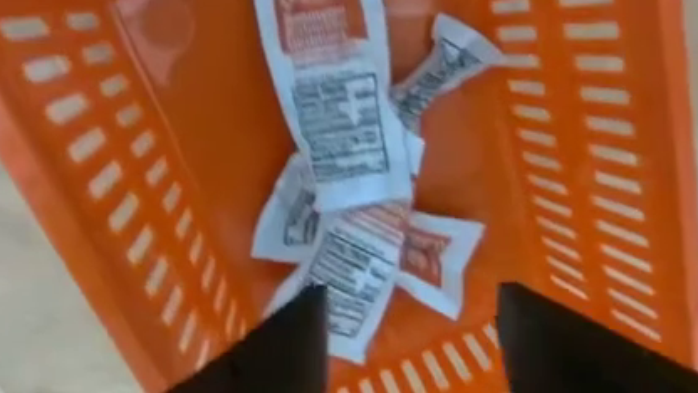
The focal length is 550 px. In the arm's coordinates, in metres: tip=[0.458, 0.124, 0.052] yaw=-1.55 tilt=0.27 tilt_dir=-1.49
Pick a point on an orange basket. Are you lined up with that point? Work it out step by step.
Orange basket: at (103, 151)
Spot straight below the gripper: (366, 244)
Offset right in the image ≈ -0.055 m
Offset up in the image ≈ 0.031 m
Image right, in the arm's axes = (cos(yaw), sin(yaw)) = (cos(-1.55), sin(-1.55)) = (0.021, -1.000)
Image up, in the arm's axes = (-sin(yaw), cos(yaw)) = (1.000, 0.021)
Move = offset right × image right + offset up × image up = -0.055 × (0.021, -1.000) + 0.031 × (1.000, 0.021) = (0.030, 0.056) m
Target = tip + move = (0.458, 0.124) + (0.030, 0.056) = (0.488, 0.180) m
Distance to move = √(0.030² + 0.056²) = 0.064 m
Lined up (within 0.02 m)? 0.064 ≥ 0.02, so no
